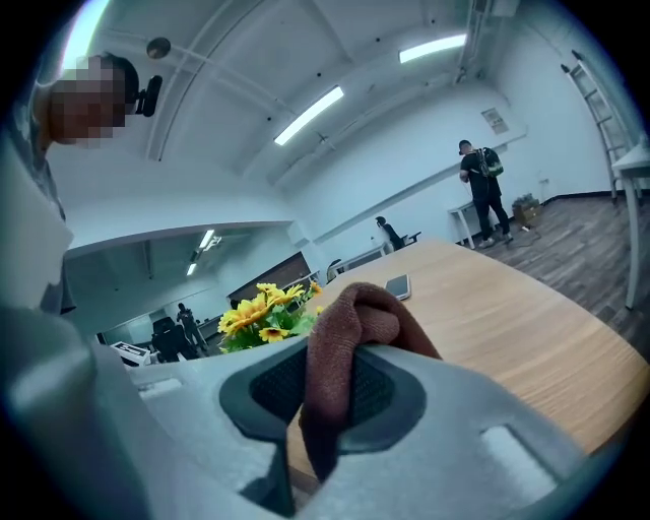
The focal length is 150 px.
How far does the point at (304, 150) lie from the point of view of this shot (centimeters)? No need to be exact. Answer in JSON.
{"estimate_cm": 288}
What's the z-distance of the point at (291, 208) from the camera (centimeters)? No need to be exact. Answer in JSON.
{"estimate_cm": 379}
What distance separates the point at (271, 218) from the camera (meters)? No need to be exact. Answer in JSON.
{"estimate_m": 3.08}
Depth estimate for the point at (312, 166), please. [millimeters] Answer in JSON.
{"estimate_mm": 3296}
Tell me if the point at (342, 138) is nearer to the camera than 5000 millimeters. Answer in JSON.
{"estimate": true}
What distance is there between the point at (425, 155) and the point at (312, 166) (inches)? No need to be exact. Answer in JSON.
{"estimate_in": 97}
